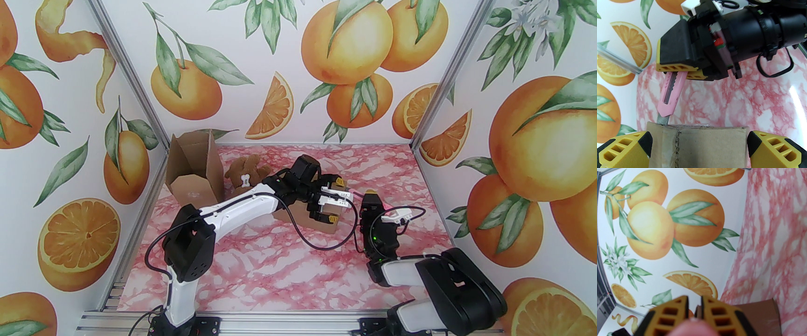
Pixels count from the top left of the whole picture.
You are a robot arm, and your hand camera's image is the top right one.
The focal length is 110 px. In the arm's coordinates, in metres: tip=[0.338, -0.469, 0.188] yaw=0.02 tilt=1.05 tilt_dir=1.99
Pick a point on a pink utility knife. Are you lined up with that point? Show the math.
Pink utility knife: at (671, 91)
Going straight down, the gripper lands at: (736, 131)
Offset right in the picture ≈ -0.031 m
Offset up in the picture ≈ 0.050 m
Picture right, in the arm's axes = (cos(yaw), sin(yaw)) = (cos(0.02), sin(0.02)) = (1.000, 0.020)
Picture up, in the arm's axes = (-sin(yaw), cos(yaw)) = (-0.020, 1.000)
Move = offset right × picture right + offset up × picture up = -0.031 × (1.000, 0.020) + 0.050 × (-0.020, 1.000) = (-0.032, 0.049) m
Goal = tip + move = (0.338, -0.469) + (-0.032, 0.049) = (0.306, -0.420) m
Distance to move = √((-0.032)² + 0.049²) = 0.059 m
Lined up (within 0.02 m)? 0.059 ≥ 0.02, so no
